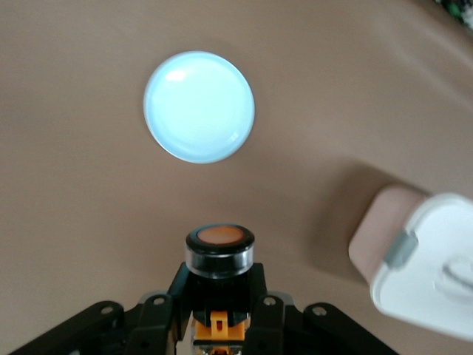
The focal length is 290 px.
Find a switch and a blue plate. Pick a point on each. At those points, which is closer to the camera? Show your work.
Switch: at (219, 248), depth ≈ 14.0 cm
Blue plate: at (199, 106), depth ≈ 50.1 cm
Compare the depths: 14.0 < 50.1
Closer to the camera: switch
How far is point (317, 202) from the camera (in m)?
0.597
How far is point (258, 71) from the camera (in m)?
0.506
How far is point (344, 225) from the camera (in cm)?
62.2
